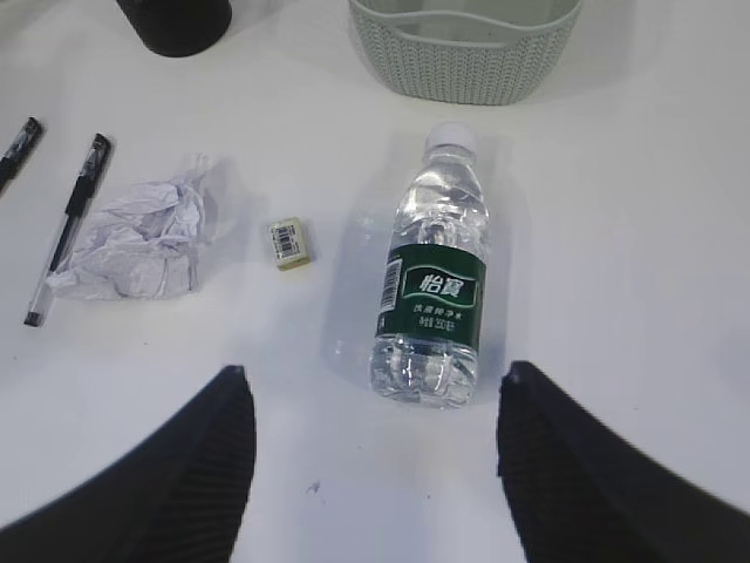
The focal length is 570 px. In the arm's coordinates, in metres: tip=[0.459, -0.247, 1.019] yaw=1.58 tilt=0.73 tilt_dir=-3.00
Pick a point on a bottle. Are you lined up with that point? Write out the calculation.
Bottle: at (423, 363)
Spot straight below the gripper: (410, 416)
Error right in the picture ≈ 0.009 m
Error up in the picture ≈ 0.026 m
Picture right, in the arm's axes = (cos(yaw), sin(yaw)) = (cos(1.58), sin(1.58)) = (-0.009, 1.000)
Picture up, in the arm's axes = (-sin(yaw), cos(yaw)) = (-1.000, -0.009)
Move = error right × picture right + error up × picture up = 0.009 × (-0.009, 1.000) + 0.026 × (-1.000, -0.009) = (-0.026, 0.009) m
Target = tip + move = (0.459, -0.247) + (-0.026, 0.009) = (0.433, -0.238) m
Distance to move = √((-0.026)² + 0.009²) = 0.028 m
Lined up (within 0.02 m)? 0.028 ≥ 0.02, so no
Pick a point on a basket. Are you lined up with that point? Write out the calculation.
Basket: at (457, 52)
Spot straight below the gripper: (410, 416)
Error right in the picture ≈ 0.036 m
Error up in the picture ≈ 0.218 m
Picture right, in the arm's axes = (cos(yaw), sin(yaw)) = (cos(1.58), sin(1.58)) = (-0.009, 1.000)
Picture up, in the arm's axes = (-sin(yaw), cos(yaw)) = (-1.000, -0.009)
Move = error right × picture right + error up × picture up = 0.036 × (-0.009, 1.000) + 0.218 × (-1.000, -0.009) = (-0.218, 0.034) m
Target = tip + move = (0.459, -0.247) + (-0.218, 0.034) = (0.241, -0.213) m
Distance to move = √((-0.218)² + 0.034²) = 0.221 m
Lined up (within 0.02 m)? 0.221 ≥ 0.02, so no
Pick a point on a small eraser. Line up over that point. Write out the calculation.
Small eraser: at (287, 233)
Spot straight below the gripper: (410, 416)
Error right in the picture ≈ -0.080 m
Error up in the picture ≈ 0.120 m
Picture right, in the arm's axes = (cos(yaw), sin(yaw)) = (cos(1.58), sin(1.58)) = (-0.009, 1.000)
Picture up, in the arm's axes = (-sin(yaw), cos(yaw)) = (-1.000, -0.009)
Move = error right × picture right + error up × picture up = -0.080 × (-0.009, 1.000) + 0.120 × (-1.000, -0.009) = (-0.119, -0.081) m
Target = tip + move = (0.459, -0.247) + (-0.119, -0.081) = (0.340, -0.328) m
Distance to move = √((-0.119)² + (-0.081)²) = 0.144 m
Lined up before moving (within 0.02 m)? 0.144 ≥ 0.02, so no
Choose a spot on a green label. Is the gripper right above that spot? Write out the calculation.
Green label: at (434, 287)
Spot straight below the gripper: (410, 416)
Error right in the picture ≈ 0.017 m
Error up in the picture ≈ 0.066 m
Picture right, in the arm's axes = (cos(yaw), sin(yaw)) = (cos(1.58), sin(1.58)) = (-0.009, 1.000)
Picture up, in the arm's axes = (-sin(yaw), cos(yaw)) = (-1.000, -0.009)
Move = error right × picture right + error up × picture up = 0.017 × (-0.009, 1.000) + 0.066 × (-1.000, -0.009) = (-0.066, 0.016) m
Target = tip + move = (0.459, -0.247) + (-0.066, 0.016) = (0.393, -0.231) m
Distance to move = √((-0.066)² + 0.016²) = 0.068 m
Lined up (within 0.02 m)? 0.068 ≥ 0.02, so no
